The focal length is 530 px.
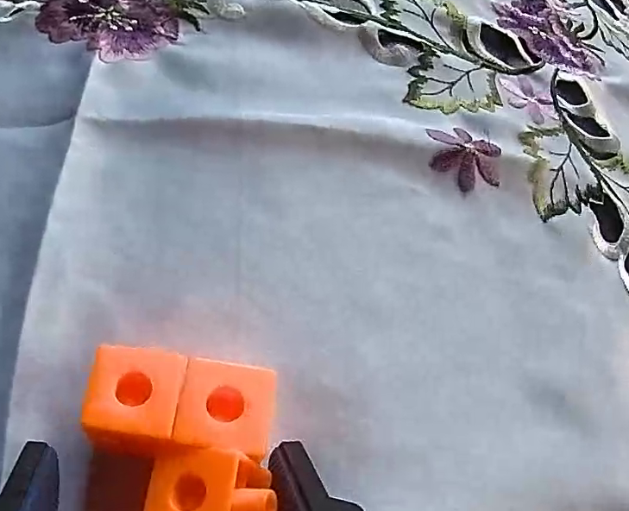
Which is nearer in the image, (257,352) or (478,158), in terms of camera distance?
(257,352)

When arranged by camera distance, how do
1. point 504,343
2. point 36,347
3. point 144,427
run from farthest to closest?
point 504,343 > point 36,347 > point 144,427

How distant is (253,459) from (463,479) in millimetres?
61

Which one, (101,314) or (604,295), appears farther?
(604,295)

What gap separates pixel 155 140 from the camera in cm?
15.7

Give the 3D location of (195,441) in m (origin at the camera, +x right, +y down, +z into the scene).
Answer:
(-0.022, 0.036, 0.096)

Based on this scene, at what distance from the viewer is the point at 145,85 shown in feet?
0.55

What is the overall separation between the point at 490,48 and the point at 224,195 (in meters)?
0.15

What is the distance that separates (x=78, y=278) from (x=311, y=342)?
63mm

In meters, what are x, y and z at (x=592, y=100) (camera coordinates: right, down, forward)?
(0.136, -0.074, 0.219)

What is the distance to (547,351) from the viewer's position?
0.15m

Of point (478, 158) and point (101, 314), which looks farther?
point (478, 158)

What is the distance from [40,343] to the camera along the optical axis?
118mm

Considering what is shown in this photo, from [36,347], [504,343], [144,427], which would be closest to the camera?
[144,427]

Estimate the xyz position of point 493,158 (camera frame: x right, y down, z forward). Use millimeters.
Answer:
(66, -35, 182)

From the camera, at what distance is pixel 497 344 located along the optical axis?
5.79 inches

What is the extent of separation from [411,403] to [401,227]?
5.3 centimetres

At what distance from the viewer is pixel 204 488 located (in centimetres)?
9.5

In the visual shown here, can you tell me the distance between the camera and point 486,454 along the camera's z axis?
130 millimetres

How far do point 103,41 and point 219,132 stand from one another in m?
0.06

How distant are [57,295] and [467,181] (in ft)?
0.44

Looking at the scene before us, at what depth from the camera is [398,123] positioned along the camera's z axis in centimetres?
18.0

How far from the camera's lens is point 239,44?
186 millimetres
